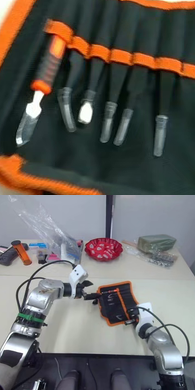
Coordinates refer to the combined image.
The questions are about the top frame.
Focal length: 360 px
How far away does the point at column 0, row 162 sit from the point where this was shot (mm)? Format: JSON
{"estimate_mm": 160}
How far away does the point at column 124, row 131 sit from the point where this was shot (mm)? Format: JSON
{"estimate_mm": 191}
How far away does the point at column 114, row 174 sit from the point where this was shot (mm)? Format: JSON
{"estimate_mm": 175}
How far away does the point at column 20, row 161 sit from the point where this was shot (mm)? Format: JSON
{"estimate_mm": 164}
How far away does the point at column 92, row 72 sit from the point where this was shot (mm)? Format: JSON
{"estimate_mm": 210}
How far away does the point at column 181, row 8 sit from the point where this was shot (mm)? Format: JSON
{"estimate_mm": 258}
